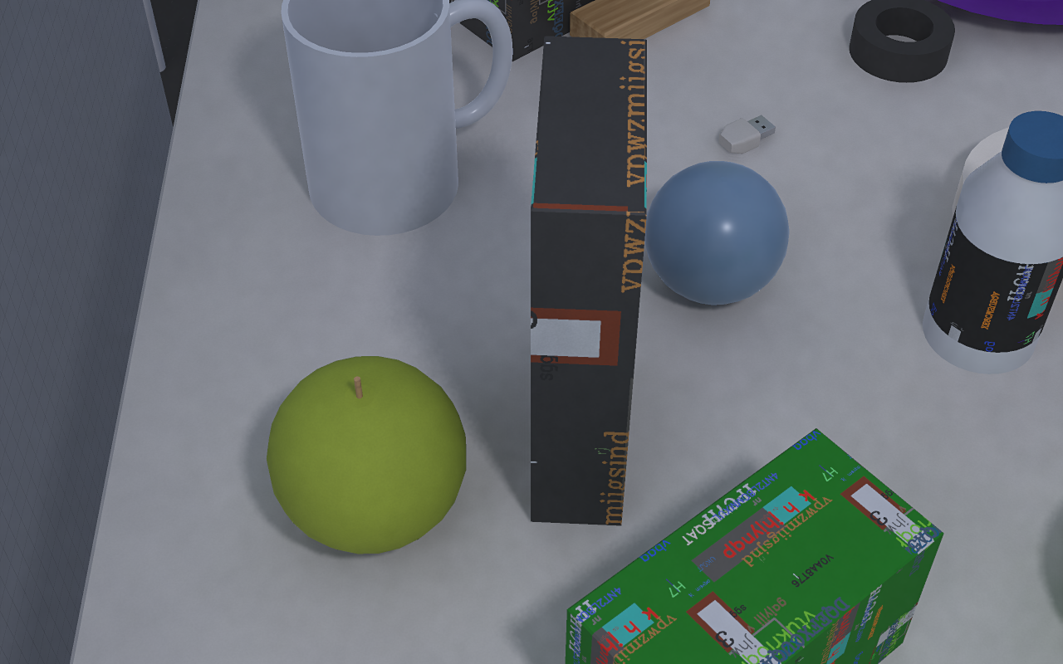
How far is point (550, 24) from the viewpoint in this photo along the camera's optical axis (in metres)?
0.812

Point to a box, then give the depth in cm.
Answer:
(585, 274), 48.9 cm

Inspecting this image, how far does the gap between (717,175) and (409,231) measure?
162mm

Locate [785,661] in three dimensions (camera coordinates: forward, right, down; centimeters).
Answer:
(47.2, 8.3, 10.8)

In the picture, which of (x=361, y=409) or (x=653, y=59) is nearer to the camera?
(x=361, y=409)

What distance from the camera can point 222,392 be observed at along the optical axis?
64.9 cm

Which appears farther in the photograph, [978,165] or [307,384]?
[978,165]

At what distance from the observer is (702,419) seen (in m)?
0.638

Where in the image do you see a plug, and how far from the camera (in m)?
[745, 134], 0.753 m

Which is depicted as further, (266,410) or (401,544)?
(266,410)

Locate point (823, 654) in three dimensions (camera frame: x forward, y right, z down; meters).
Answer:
(0.497, 0.101, 0.111)

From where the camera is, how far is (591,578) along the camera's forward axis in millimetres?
583

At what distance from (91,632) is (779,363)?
1.046 ft

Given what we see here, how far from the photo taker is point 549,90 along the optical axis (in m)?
0.510

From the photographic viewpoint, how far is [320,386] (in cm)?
55.9

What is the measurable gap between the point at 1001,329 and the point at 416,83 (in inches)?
11.16

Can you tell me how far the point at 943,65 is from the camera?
80.3 centimetres

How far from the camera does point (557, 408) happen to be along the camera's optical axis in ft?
1.785

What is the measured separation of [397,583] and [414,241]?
0.197 metres
